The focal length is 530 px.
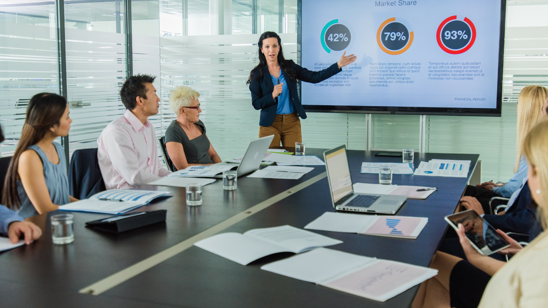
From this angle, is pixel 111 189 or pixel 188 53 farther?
pixel 188 53

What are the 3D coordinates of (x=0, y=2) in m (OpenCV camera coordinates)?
(-2.12, -1.17, 4.03)

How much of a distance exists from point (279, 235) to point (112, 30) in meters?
4.27

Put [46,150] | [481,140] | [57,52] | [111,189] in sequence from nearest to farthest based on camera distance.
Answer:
[46,150], [111,189], [57,52], [481,140]

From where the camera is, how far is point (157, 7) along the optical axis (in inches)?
238

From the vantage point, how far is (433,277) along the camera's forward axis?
2018mm

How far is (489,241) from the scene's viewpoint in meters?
1.83

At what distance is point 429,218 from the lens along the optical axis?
82.7 inches

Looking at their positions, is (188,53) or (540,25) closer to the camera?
(540,25)

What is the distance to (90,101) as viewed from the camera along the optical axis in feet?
16.6

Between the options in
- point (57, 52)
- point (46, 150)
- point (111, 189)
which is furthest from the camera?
point (57, 52)

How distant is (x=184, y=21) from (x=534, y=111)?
4265 mm

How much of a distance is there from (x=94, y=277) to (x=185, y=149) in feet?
8.15

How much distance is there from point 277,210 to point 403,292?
944mm

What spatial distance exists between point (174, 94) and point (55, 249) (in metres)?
2.29

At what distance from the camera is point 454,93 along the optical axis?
17.2 feet

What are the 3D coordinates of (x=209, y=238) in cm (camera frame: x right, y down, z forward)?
(-22, 28, 177)

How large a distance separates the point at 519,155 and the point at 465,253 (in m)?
1.52

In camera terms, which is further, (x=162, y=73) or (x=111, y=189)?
(x=162, y=73)

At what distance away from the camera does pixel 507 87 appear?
530 cm

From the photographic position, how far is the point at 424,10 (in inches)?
205

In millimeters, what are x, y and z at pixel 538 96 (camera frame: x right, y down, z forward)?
(1597, -345, 3203)

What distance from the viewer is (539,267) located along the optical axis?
1.13 metres
